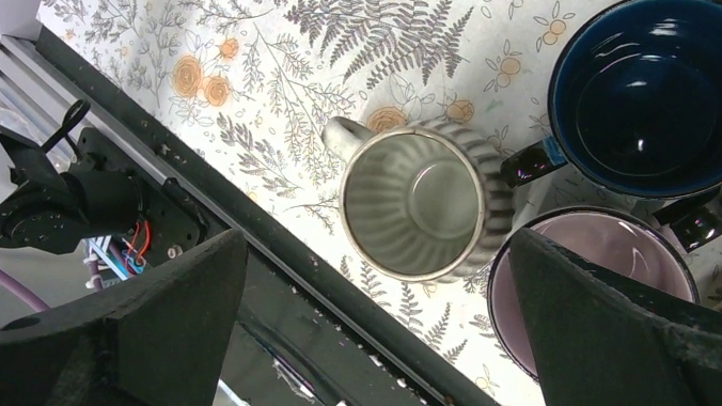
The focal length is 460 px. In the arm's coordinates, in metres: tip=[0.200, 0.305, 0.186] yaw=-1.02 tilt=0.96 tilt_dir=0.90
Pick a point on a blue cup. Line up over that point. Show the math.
Blue cup: pixel (670, 83)
Going straight down, the gripper lands at: (499, 209)
Error right in the image ≈ 0.099 m
Error up in the image ≈ 0.073 m
Image right, in the arm's axes = (cos(yaw), sin(yaw)) = (cos(-1.02), sin(-1.02)) = (0.523, -0.852)
Image up, in the arm's axes = (-sin(yaw), cos(yaw)) = (0.852, 0.523)
Move = error right × image right + error up × image up = 0.099 × (0.523, -0.852) + 0.073 × (0.852, 0.523) = (0.114, -0.046) m
New position = tip + move = (0.200, 0.305) + (0.114, -0.046) = (0.314, 0.259) m
Length of the move = √(0.114² + (-0.046)²) = 0.123 m
Already lined up (within 0.02 m)? 0.123 ≥ 0.02, so no
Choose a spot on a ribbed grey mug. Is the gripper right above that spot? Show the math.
Ribbed grey mug: pixel (427, 208)
Going straight down, the gripper lands at: (499, 209)
Error right in the image ≈ -0.049 m
Error up in the image ≈ 0.000 m
Image right, in the arm's axes = (cos(yaw), sin(yaw)) = (cos(-1.02), sin(-1.02)) = (0.523, -0.852)
Image up, in the arm's axes = (-sin(yaw), cos(yaw)) = (0.852, 0.523)
Move = error right × image right + error up × image up = -0.049 × (0.523, -0.852) + 0.000 × (0.852, 0.523) = (-0.026, 0.042) m
New position = tip + move = (0.200, 0.305) + (-0.026, 0.042) = (0.174, 0.347) m
Length of the move = √((-0.026)² + 0.042²) = 0.049 m
Lined up (within 0.02 m)? 0.049 ≥ 0.02, so no
